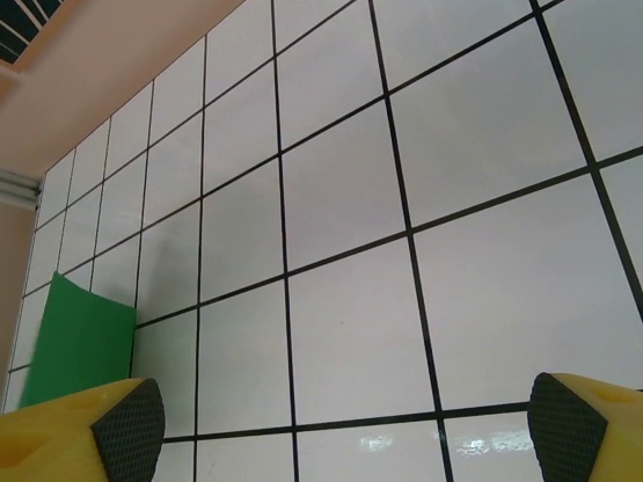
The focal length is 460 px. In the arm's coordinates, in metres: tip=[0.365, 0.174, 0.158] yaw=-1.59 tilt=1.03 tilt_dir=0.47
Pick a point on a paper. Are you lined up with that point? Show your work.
Paper: pixel (75, 343)
Going straight down, the gripper lands at: (553, 407)
Gap right in the image ≈ -0.349 m
Gap up in the image ≈ 0.058 m
Image right, in the arm's axes = (cos(yaw), sin(yaw)) = (cos(-1.59), sin(-1.59)) = (-0.019, -1.000)
Image up, in the arm's axes = (-sin(yaw), cos(yaw)) = (1.000, -0.019)
Move = gap right × image right + gap up × image up = -0.349 × (-0.019, -1.000) + 0.058 × (1.000, -0.019) = (0.065, 0.348) m
Goal = tip + move = (0.365, 0.174) + (0.065, 0.348) = (0.430, 0.522) m
Distance to move = √(0.065² + 0.348²) = 0.354 m
Lined up (within 0.02 m)? 0.354 ≥ 0.02, so no
